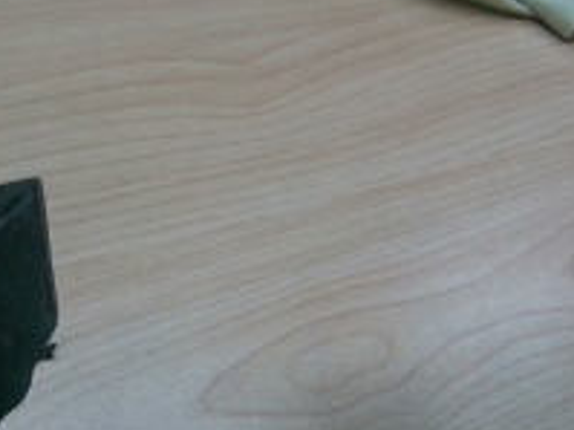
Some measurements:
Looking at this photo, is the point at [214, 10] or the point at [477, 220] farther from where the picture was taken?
The farther one is the point at [214, 10].

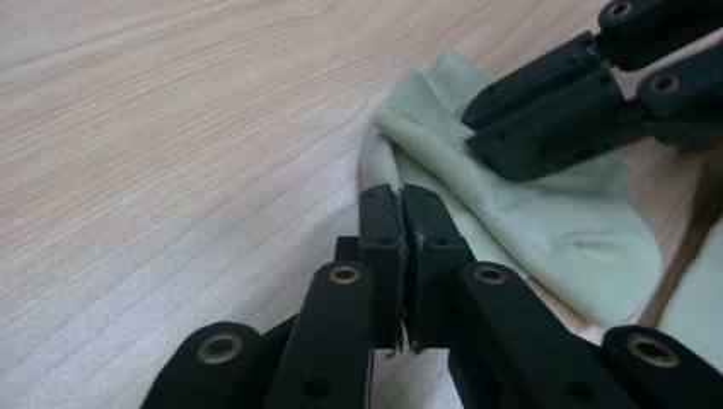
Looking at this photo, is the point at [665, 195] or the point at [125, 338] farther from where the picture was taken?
The farther one is the point at [665, 195].

